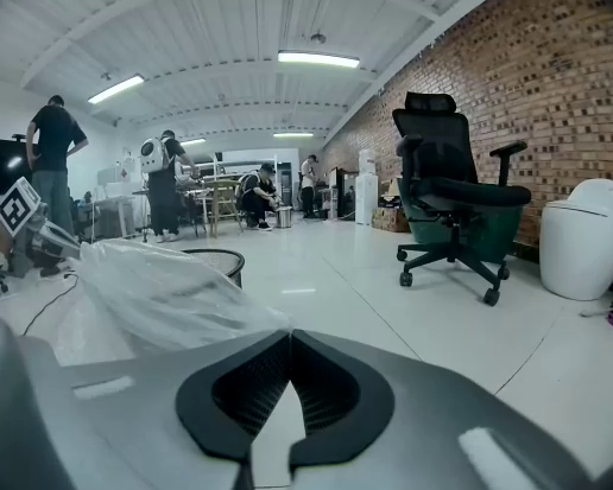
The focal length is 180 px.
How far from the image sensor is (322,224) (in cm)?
309.6

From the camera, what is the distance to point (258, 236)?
206.9cm

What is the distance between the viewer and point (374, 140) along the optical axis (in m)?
2.973

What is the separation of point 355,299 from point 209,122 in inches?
225.34

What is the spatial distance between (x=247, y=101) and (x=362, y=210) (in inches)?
143.01

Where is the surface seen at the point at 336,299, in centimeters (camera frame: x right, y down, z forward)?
(11.6, 20.6, 66.1)

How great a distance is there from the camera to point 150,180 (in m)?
1.688

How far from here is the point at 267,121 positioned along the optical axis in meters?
4.560

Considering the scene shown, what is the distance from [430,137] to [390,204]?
1407 mm

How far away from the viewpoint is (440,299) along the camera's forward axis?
0.605 metres

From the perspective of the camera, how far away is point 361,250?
1352 millimetres

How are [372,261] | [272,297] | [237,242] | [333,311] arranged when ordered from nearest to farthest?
[333,311] < [272,297] < [372,261] < [237,242]

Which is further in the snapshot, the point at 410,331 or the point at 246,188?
the point at 246,188

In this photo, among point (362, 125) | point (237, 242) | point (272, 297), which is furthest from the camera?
point (362, 125)

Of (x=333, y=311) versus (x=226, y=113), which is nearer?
(x=333, y=311)

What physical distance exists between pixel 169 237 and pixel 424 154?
2.825 meters

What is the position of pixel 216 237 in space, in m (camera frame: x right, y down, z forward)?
(-1.123, -0.091, 2.093)

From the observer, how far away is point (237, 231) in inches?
100.19

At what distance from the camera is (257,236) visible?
2.071 meters

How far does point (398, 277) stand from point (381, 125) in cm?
300.4

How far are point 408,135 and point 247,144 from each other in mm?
5693

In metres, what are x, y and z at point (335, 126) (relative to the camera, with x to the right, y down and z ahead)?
(0.879, -3.427, 4.643)

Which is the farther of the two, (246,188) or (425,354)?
(246,188)
